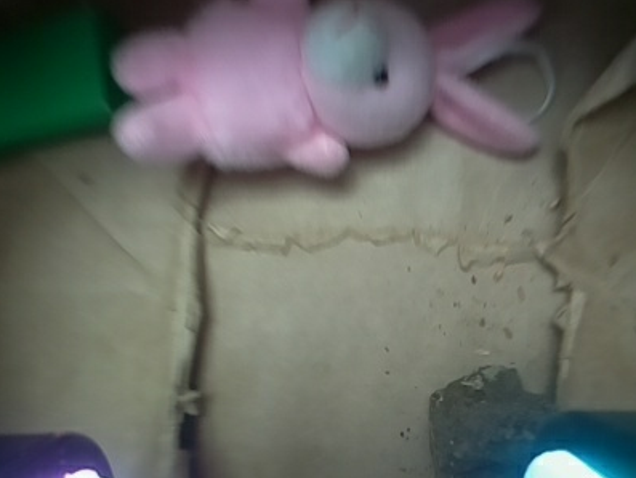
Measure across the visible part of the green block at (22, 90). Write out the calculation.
True size ≈ 3.4 cm
Edges: (8, 28), (34, 144)
Size in the image = √((34 − 8)² + (144 − 28)²) = 119 px
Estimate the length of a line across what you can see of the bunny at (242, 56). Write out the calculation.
True size ≈ 9.3 cm
Edges: (118, 47), (468, 75)
Size in the image = √((468 − 118)² + (75 − 47)²) = 351 px
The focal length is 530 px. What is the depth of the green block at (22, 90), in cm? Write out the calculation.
Distance = focal length × true size ÷ size in the image = 530 × 3.4 ÷ 119 = 15.1 cm
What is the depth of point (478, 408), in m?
0.152
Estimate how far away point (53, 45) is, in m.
0.145
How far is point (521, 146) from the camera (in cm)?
14.9
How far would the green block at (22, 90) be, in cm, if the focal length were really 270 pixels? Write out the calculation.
Distance = focal length × true size ÷ size in the image = 270 × 3.4 ÷ 119 = 7.7 cm
